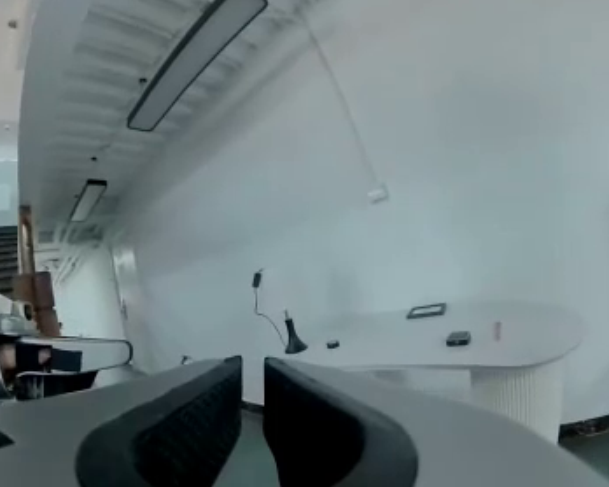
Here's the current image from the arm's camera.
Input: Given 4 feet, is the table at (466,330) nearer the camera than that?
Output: Yes.
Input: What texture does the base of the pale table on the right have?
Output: The base has a ribbed texture of vertical grooves.
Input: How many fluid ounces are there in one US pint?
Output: 16 fluid ounces
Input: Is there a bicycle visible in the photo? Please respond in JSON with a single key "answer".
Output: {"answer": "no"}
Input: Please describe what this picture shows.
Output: The picture shows a wide-angle view of a white-walled room with a pale, rounded table holding a few small objects, long ceiling lights overhead, and two dark gripper fingers in the foreground.
